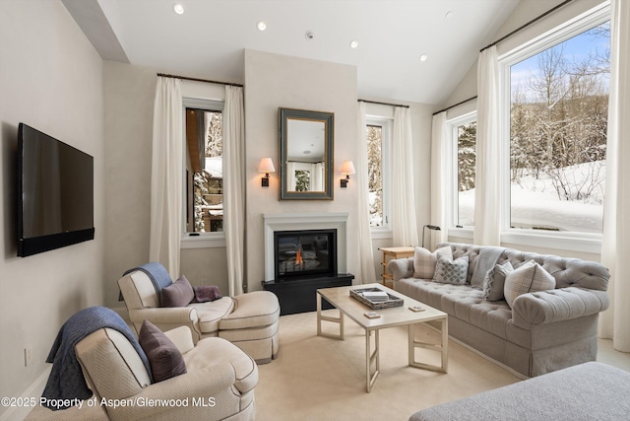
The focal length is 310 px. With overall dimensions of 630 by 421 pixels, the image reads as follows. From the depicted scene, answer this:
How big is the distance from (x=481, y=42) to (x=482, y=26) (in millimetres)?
277

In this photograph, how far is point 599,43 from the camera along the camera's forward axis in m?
3.27

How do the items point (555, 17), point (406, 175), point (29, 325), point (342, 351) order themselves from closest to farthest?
point (29, 325) < point (342, 351) < point (555, 17) < point (406, 175)

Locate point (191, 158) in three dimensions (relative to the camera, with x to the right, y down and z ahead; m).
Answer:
(-1.73, -0.73, 4.32)

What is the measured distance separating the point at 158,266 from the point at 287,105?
253 centimetres

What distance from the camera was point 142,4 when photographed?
3387 millimetres

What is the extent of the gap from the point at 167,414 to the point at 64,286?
1922mm

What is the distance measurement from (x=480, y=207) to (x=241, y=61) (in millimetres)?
3848

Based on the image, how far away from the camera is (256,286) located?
3.99 metres

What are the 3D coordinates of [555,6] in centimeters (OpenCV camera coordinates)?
(273, -231, 349)

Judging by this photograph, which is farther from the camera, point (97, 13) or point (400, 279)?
point (400, 279)

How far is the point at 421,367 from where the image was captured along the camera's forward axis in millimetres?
2506

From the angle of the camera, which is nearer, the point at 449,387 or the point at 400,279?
the point at 449,387

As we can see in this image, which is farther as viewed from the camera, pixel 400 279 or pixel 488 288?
pixel 400 279

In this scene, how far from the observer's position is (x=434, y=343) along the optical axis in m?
2.94

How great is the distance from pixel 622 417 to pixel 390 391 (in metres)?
1.32

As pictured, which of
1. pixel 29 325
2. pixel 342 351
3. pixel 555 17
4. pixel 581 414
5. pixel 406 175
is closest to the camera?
pixel 581 414

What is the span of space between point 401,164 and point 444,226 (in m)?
1.30

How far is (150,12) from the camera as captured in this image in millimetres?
3463

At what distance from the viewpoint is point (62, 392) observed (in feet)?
4.25

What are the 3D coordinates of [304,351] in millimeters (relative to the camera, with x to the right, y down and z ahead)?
(-95, 1300, 2848)

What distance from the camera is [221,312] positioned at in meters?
2.78

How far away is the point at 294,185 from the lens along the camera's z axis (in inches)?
164
